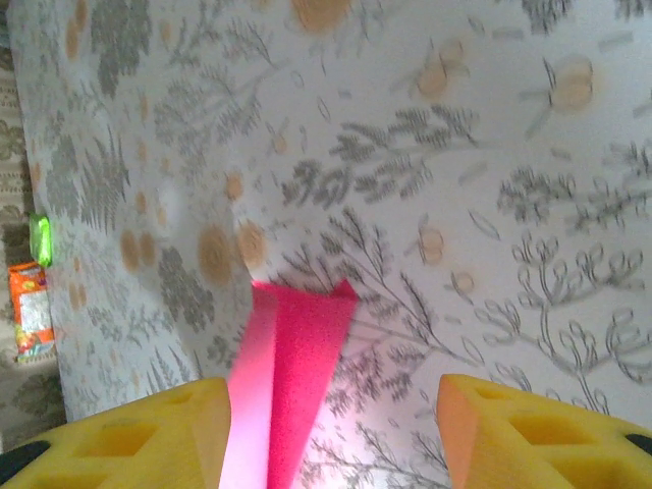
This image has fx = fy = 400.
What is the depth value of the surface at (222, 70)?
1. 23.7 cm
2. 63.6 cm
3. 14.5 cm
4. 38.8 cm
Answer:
1
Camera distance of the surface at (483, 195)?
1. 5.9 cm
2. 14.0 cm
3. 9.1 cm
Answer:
2
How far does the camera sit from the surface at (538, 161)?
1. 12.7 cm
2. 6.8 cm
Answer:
1
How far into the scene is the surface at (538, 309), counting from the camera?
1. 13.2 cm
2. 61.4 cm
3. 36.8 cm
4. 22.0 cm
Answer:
1
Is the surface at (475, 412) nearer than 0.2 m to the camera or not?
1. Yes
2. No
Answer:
1
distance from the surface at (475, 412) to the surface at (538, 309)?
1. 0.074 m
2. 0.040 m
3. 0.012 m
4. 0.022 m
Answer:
1
